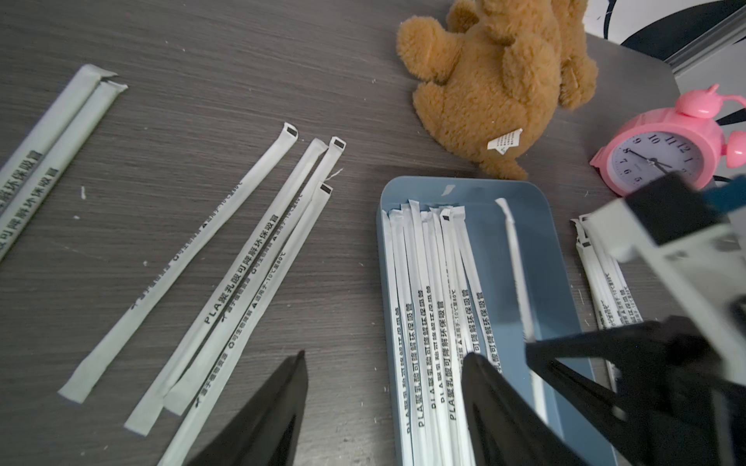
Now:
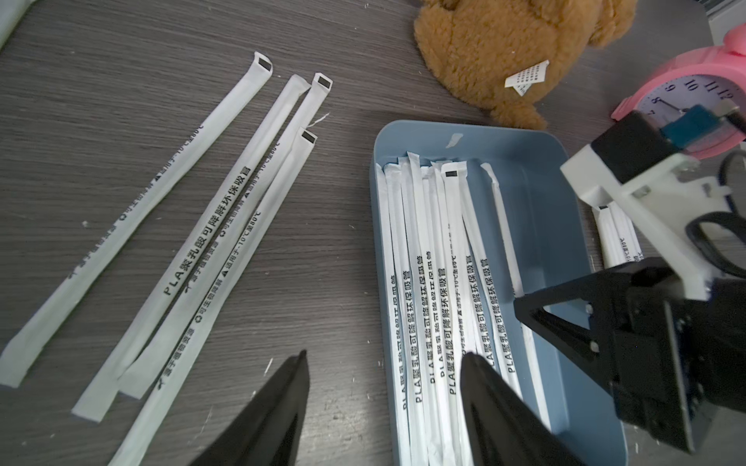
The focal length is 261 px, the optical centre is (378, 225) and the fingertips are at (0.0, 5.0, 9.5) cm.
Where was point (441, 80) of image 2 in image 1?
[437, 139]
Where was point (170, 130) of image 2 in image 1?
[215, 186]
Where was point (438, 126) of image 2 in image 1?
[434, 179]
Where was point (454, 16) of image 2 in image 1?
[445, 91]
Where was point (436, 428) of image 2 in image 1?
[438, 452]
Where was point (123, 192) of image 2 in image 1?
[176, 237]
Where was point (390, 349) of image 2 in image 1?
[395, 375]
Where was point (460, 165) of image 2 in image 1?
[456, 209]
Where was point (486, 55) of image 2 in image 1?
[472, 123]
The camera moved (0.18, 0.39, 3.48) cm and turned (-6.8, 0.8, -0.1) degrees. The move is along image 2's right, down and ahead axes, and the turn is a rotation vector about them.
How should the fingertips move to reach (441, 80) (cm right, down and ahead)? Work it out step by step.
Match in image 1: (437, 139)
Lens distortion: small, but non-square pixels can throw off triangulation
Depth by eye ≈ 24.8 cm
Right of the camera ≈ 6.0 cm
Down from the camera ≈ -12.9 cm
From the fingertips = (right, down, depth) − fingertips = (6.0, -12.9, 24.8) − (0.0, 5.0, 9.5) = (6.0, -17.9, 15.3) cm
Between the fingers? no
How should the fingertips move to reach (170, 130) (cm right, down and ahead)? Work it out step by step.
Match in image 1: (215, 186)
Lens distortion: small
Without the rotation = (215, 186) rotated by (6.8, -0.8, 0.1) degrees = (206, 153)
Disparity in x = 206 − 170 = 36 px
Pixels from centre = 206 − 378 = -172 px
Depth = (focal length × move right − pixels from centre × move ahead) ÷ disparity = (261 × 0.18 − (-172) × 3.48) ÷ 36 = (46.98 − (-598.56)) ÷ 36 = 645.54 ÷ 36 = 17.9 cm
Right of the camera ≈ -14.4 cm
Down from the camera ≈ -6.1 cm
From the fingertips = (right, down, depth) − fingertips = (-14.4, -6.1, 17.9) − (0.0, 5.0, 9.5) = (-14.4, -11.1, 8.4) cm
Between the fingers? no
